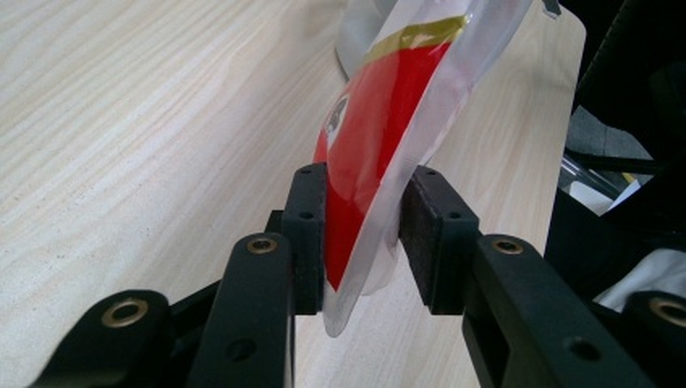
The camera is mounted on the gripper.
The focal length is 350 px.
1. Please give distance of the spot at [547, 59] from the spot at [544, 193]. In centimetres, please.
approx 17.9 centimeters
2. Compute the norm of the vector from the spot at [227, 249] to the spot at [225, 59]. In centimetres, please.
It comes to 13.7 centimeters.
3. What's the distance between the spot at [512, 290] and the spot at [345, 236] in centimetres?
~4.6 centimeters
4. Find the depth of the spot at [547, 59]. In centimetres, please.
The camera is 37.8 centimeters from the spot at [547, 59].
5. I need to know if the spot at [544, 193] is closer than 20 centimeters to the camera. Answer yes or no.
no
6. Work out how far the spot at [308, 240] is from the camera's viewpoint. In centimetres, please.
The spot at [308, 240] sits about 8.2 centimeters away.
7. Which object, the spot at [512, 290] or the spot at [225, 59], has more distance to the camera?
The spot at [225, 59] is further.
